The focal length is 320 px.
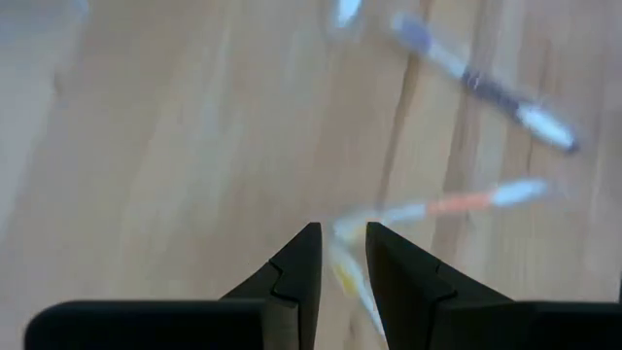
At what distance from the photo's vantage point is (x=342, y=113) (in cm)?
20.2

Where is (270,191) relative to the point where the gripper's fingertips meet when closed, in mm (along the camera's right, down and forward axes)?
(-35, -11, 76)

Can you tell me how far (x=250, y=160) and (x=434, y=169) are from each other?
126 mm

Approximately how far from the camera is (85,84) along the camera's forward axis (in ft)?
0.533

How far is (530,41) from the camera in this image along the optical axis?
254mm

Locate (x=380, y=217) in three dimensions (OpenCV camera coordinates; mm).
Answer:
(43, 25, 204)

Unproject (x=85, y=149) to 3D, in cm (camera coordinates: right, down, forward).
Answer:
(-11.7, -1.5, 16.0)

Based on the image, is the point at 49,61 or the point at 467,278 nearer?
the point at 467,278

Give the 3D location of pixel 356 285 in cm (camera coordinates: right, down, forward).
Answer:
(2.6, 6.6, 19.5)

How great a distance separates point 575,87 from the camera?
0.264 meters

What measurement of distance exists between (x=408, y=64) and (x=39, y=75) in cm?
21.6

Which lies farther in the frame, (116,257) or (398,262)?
(116,257)

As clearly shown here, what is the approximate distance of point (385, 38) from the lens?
0.708 ft

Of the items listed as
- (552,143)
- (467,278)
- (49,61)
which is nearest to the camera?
(467,278)

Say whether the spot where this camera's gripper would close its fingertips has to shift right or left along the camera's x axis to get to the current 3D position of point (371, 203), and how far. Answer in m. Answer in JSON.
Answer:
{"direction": "right", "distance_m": 0.027}

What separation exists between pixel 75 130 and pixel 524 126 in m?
0.299

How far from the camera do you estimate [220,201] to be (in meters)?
0.177

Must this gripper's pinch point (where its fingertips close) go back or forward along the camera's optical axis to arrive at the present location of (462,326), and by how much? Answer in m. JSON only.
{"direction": "back", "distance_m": 0.059}

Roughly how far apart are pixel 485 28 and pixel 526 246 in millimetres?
170

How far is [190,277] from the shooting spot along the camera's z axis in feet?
0.554

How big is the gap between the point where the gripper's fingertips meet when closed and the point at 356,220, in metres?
0.091

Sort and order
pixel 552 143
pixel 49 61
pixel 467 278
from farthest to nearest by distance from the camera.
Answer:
1. pixel 552 143
2. pixel 49 61
3. pixel 467 278

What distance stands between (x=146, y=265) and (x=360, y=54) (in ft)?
0.591

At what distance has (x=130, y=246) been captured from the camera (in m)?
0.162

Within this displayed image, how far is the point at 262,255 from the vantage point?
181 mm

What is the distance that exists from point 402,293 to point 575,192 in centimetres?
26.4

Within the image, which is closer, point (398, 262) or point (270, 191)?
point (398, 262)
